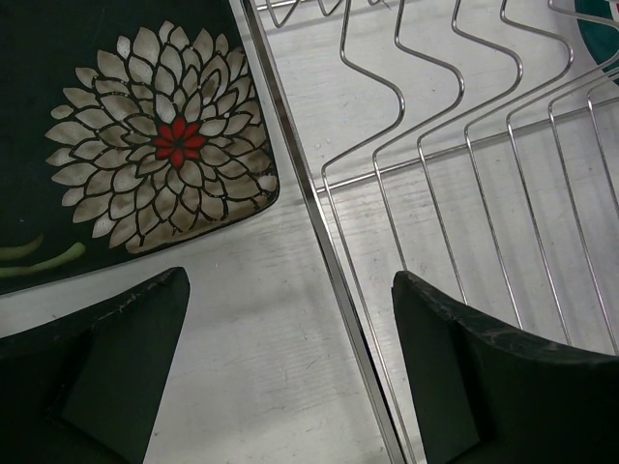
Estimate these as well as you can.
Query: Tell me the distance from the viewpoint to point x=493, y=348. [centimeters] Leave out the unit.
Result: 7.2
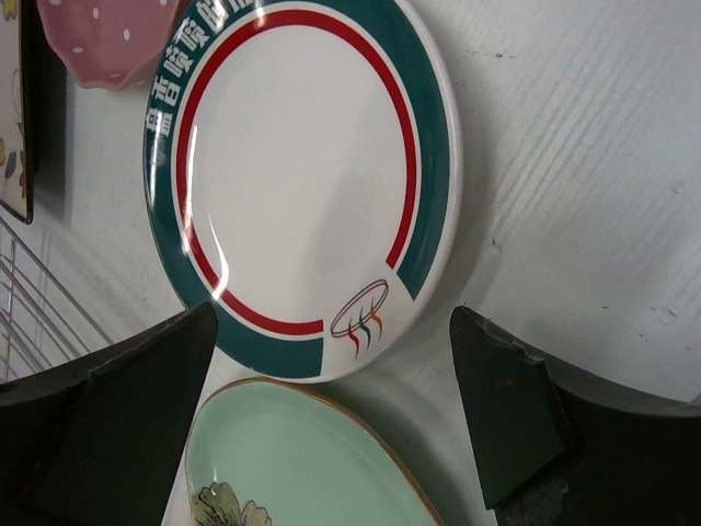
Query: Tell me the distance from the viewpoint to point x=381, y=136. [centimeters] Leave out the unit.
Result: 19.0
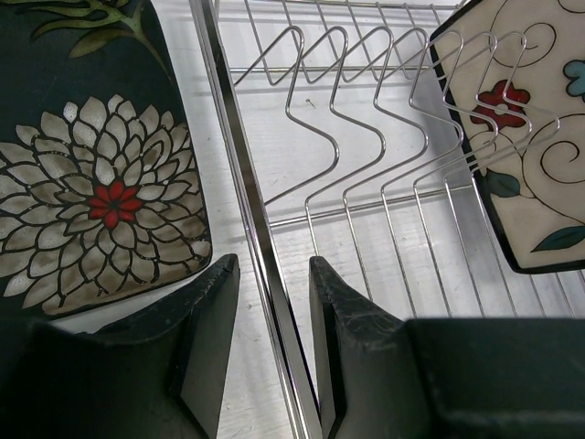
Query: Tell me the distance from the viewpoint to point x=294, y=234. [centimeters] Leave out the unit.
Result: 25.6
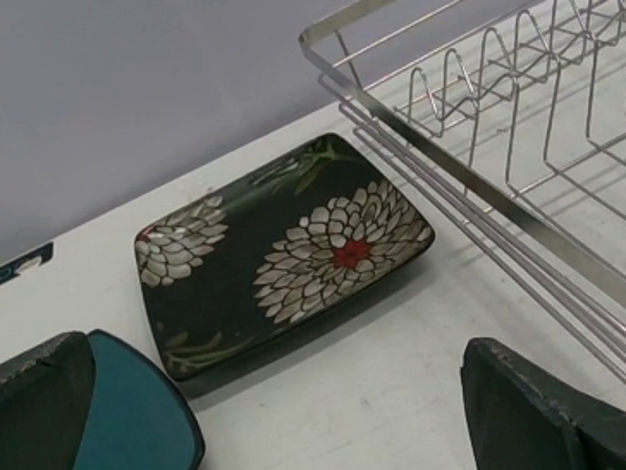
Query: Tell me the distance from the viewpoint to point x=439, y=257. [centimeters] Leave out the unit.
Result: 44.4
